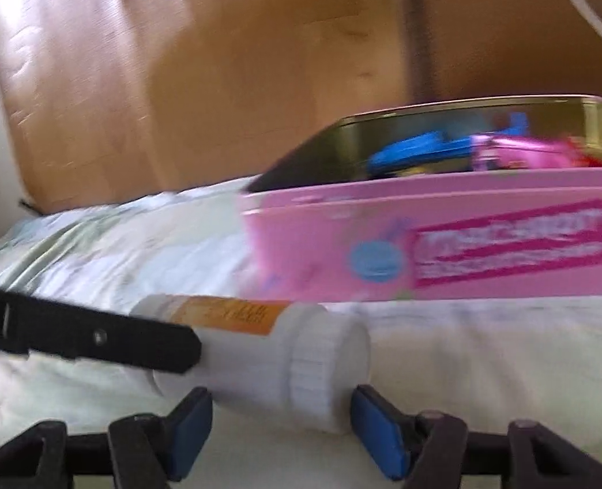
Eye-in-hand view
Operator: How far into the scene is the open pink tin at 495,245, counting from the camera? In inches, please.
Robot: Somewhere near 8.2 inches.
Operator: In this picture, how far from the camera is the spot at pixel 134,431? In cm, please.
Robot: Approximately 8.0 centimeters.
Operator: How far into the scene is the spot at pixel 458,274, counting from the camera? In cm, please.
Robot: Roughly 22.3 centimeters from the viewpoint.
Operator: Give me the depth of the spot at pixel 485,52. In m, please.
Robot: Depth: 0.453 meters.
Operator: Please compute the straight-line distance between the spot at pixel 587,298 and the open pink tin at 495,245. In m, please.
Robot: I get 0.063 meters.
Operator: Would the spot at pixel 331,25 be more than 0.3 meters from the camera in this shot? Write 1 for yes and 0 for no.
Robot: 1
